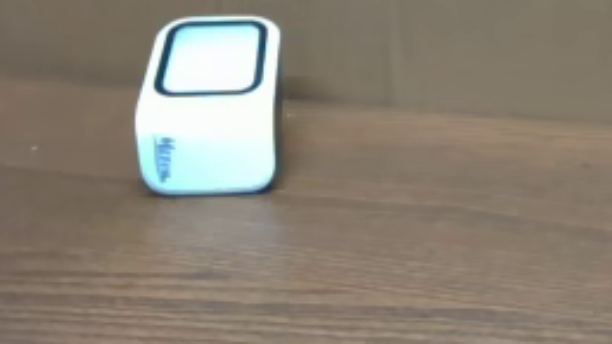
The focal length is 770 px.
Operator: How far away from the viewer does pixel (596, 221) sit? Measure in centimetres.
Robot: Roughly 46.7 centimetres from the viewpoint.
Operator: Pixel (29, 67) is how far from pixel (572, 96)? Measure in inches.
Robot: They're about 20.0 inches apart.
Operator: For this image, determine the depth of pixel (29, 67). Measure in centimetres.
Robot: It's 77.6 centimetres away.
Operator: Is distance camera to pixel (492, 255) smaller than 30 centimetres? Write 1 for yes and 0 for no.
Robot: 0
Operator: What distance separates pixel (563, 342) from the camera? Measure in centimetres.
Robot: The depth is 37.2 centimetres.
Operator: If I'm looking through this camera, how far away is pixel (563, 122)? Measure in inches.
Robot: Close to 23.7 inches.
